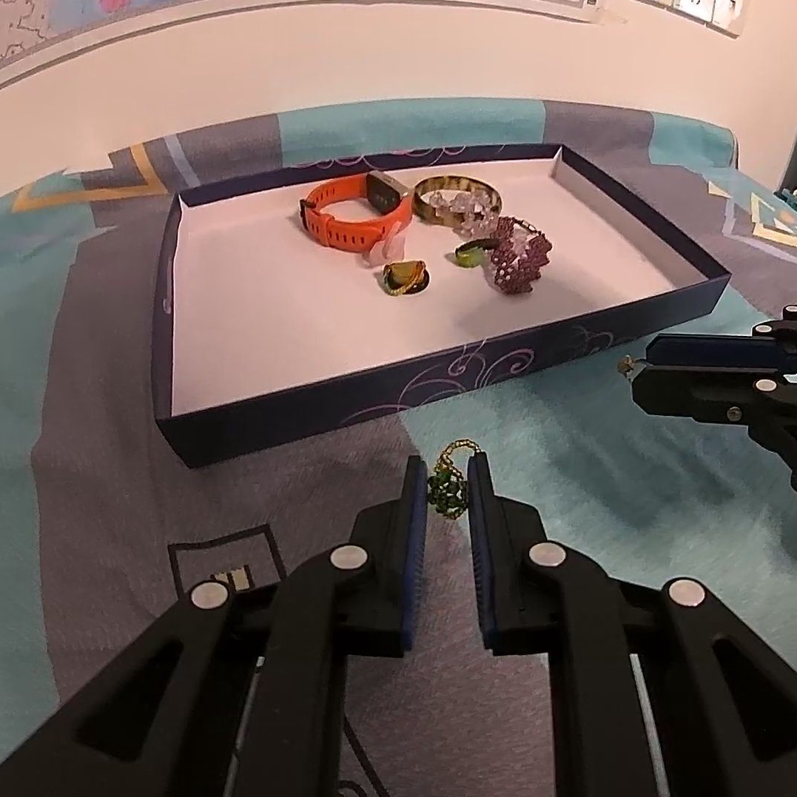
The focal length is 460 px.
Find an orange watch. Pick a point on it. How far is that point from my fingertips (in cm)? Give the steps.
Where the fingertips would meet: pixel (442, 471), depth ≈ 13.1 cm
Orange watch: pixel (379, 190), depth ≈ 27.6 cm
Ahead = object depth - fingertip depth = 27.6 - 13.1 = 14.5 cm
Right of the fingertips ≈ -4.0 cm
Down from the fingertips ≈ -13.8 cm
Distance = √(ahead² + right² + down²) = √(14.5² + (-4.0)² + (-13.8)²) = 20.4 cm
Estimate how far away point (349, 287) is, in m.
0.233
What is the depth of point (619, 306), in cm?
19.6
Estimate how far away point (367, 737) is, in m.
0.097
